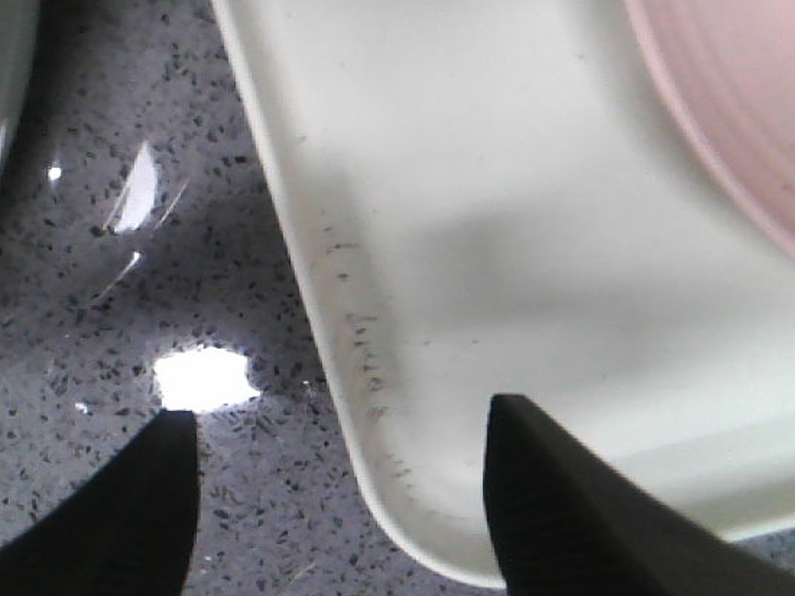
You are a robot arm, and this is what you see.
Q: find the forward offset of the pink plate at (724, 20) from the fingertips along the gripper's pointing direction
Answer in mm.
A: approx. 56 mm
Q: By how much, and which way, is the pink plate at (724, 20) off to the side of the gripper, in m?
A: right: 0.081 m
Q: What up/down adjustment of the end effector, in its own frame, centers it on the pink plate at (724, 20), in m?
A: up: 0.065 m
